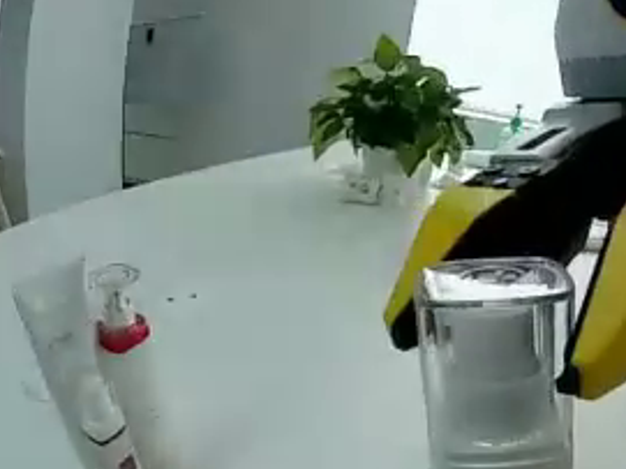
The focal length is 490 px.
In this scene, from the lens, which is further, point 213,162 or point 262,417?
point 213,162

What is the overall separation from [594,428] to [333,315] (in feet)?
1.132

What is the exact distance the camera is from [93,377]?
304 millimetres

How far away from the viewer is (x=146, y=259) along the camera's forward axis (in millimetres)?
780

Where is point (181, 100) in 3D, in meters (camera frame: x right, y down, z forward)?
(-0.987, -0.926, 3.308)

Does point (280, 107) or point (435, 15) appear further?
point (280, 107)

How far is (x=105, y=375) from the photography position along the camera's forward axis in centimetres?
32.9

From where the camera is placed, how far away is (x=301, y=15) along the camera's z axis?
2.709 metres

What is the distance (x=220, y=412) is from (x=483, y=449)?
403mm

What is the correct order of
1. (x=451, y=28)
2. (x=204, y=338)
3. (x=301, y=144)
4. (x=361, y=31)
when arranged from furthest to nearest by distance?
(x=301, y=144)
(x=361, y=31)
(x=451, y=28)
(x=204, y=338)

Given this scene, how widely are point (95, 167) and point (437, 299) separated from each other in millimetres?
2975

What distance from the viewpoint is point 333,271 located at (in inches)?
29.66

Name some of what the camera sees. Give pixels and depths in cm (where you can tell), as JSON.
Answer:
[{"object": "white table", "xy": [264, 391], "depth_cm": 47.1}, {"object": "potted plant", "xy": [393, 112], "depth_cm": 101.9}, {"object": "white tube", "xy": [70, 391]}, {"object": "small red-collared spray bottle", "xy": [123, 380], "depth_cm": 33.5}]

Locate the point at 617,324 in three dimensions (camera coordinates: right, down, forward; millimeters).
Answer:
(47, 14, 64)

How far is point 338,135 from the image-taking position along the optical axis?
1155 mm

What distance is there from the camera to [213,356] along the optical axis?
20.76 inches

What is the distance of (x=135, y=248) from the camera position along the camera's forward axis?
0.825 metres

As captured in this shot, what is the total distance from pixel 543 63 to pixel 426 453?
2.228m
